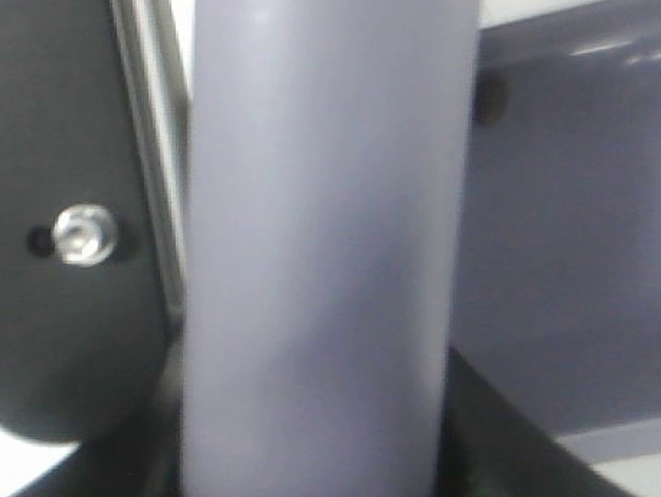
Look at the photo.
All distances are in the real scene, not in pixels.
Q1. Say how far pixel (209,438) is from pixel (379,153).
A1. 37 millimetres.

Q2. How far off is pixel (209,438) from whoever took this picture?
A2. 83 millimetres.

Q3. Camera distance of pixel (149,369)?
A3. 105 millimetres.

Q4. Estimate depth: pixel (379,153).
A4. 74 millimetres.

